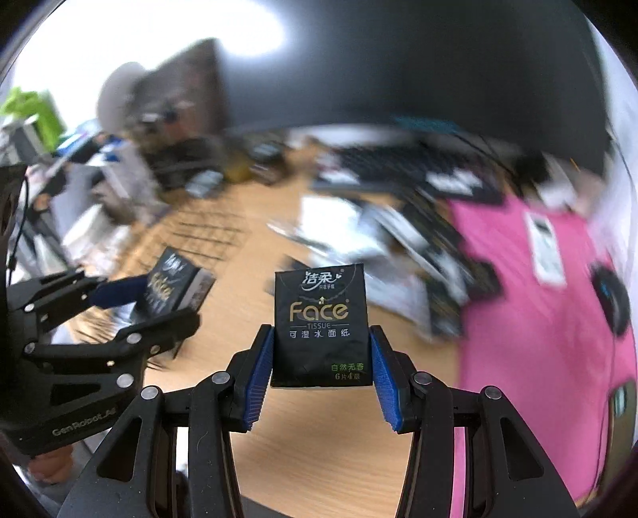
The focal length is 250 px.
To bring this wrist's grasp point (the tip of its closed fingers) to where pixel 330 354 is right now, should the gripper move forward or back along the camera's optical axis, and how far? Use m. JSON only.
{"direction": "back", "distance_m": 0.023}

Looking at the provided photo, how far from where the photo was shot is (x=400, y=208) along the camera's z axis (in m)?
0.233

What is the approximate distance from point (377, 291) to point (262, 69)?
0.319 metres

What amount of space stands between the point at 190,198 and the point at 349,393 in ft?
1.603

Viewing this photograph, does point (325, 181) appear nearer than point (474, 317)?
No

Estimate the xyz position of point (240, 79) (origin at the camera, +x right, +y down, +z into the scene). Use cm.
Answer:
(-10.9, -26.7, 26.1)

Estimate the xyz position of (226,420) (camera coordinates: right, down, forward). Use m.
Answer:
(-0.028, 0.046, 0.061)

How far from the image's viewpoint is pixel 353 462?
156 millimetres

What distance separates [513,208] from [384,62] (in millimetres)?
273

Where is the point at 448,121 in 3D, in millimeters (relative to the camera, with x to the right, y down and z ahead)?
(148, -166, 215)

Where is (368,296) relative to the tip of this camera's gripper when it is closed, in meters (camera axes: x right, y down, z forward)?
(0.050, -0.008, 0.116)

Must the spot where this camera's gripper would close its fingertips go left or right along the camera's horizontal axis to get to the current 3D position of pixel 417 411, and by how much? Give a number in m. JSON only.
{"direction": "right", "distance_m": 0.030}

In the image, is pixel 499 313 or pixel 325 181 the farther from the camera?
pixel 325 181

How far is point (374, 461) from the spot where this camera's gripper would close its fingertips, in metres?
0.133

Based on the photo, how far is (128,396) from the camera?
6.1 centimetres

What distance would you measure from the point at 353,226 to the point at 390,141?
0.274 metres

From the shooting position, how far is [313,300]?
0.119 meters

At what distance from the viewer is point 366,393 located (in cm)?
19.2

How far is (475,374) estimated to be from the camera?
175 millimetres

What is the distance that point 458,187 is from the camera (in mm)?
297

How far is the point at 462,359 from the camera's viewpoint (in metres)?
0.188

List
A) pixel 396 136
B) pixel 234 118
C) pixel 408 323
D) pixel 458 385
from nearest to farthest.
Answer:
1. pixel 458 385
2. pixel 408 323
3. pixel 234 118
4. pixel 396 136

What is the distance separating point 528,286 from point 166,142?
2.182 ft

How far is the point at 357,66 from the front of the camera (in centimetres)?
21.3

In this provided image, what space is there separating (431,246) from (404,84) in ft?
0.621

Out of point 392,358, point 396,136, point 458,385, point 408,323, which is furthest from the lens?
point 396,136

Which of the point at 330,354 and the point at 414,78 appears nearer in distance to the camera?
the point at 330,354
